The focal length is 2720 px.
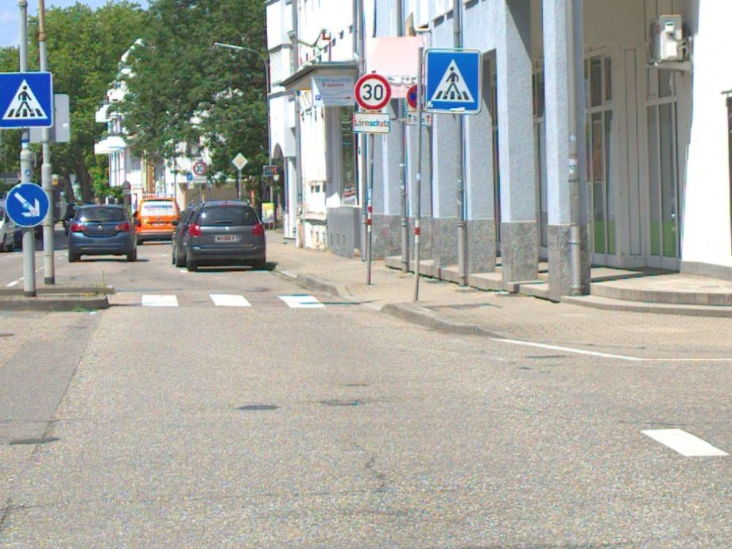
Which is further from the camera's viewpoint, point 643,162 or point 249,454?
point 643,162

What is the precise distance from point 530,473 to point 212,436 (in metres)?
2.82

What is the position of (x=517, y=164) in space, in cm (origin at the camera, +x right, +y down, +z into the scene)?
(226, -164, 4080)

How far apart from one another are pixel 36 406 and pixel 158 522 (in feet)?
22.5

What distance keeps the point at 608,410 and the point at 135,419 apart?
303 centimetres

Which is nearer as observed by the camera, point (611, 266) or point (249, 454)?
point (249, 454)

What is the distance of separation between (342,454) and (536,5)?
2238cm

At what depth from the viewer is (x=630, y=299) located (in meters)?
30.5

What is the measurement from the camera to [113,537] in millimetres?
11793

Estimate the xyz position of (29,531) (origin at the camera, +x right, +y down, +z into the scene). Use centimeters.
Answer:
(-151, 115, 1220)

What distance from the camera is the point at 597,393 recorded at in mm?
18668

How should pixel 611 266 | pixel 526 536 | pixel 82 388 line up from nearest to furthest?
pixel 526 536 < pixel 82 388 < pixel 611 266

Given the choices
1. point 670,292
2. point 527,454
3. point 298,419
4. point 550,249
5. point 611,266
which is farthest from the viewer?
point 550,249

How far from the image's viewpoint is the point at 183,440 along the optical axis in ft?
52.4

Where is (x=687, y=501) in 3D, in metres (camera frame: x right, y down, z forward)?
(1.48, 1.04, 12.69)

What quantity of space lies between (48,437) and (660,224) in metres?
21.6

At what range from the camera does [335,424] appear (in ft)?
54.8

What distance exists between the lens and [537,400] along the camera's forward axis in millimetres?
18159

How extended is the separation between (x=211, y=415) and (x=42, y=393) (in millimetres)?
2659

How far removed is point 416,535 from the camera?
11.7 meters

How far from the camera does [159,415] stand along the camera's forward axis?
18.0 meters

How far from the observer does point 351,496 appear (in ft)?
43.1

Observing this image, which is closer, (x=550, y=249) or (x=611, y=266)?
(x=611, y=266)
